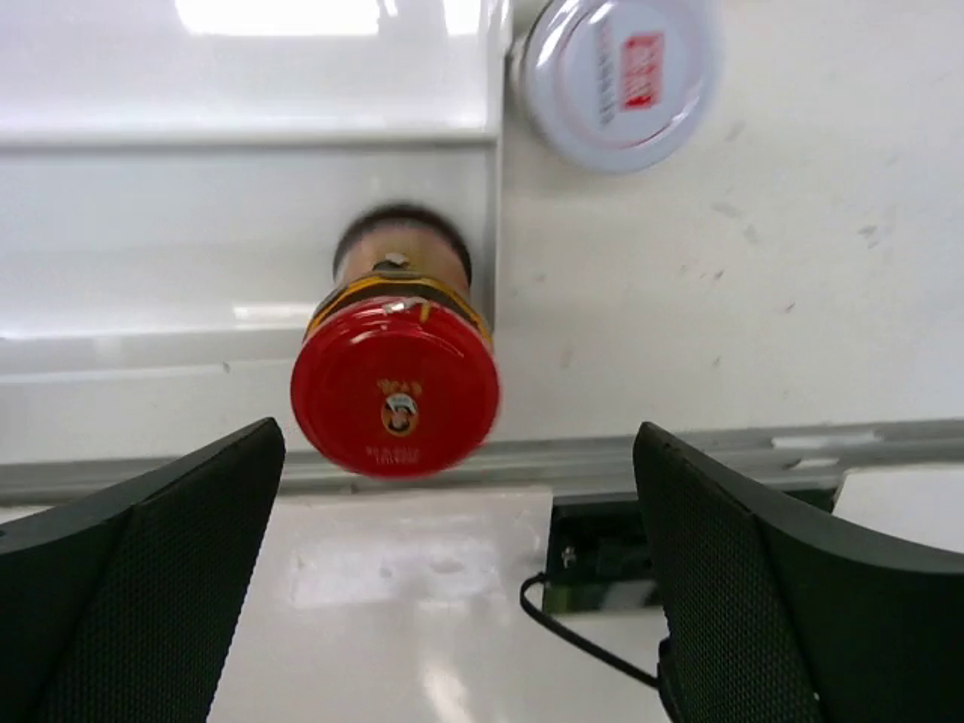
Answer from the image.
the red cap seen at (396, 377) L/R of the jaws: Left
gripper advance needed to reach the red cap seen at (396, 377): 3.0 cm
